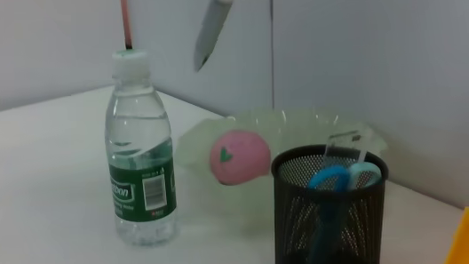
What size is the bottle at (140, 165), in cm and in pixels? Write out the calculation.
True size ~ 17.9 cm
Opposite edges: (132, 49), (146, 245)
Size in pixels = sqrt((146 - 132)**2 + (245 - 49)**2) = 196 px
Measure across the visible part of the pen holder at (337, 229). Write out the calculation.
True size ~ 7.6 cm
Opposite edges: (274, 229), (381, 229)
Size in pixels = 381 - 274 = 107 px
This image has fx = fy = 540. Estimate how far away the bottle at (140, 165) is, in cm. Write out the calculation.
Depth = focal length * true size / size in pixels = 540 * 17.9 / 196 = 49.3 cm
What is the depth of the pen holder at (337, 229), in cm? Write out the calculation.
Depth = focal length * true size / size in pixels = 540 * 7.6 / 107 = 38.4 cm
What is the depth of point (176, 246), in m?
0.500
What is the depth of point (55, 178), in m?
0.657
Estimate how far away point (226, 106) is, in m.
0.826
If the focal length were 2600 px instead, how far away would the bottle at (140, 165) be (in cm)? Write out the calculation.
Depth = focal length * true size / size in pixels = 2600 * 17.9 / 196 = 237.4 cm
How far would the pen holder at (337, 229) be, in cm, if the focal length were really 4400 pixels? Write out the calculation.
Depth = focal length * true size / size in pixels = 4400 * 7.6 / 107 = 312.5 cm
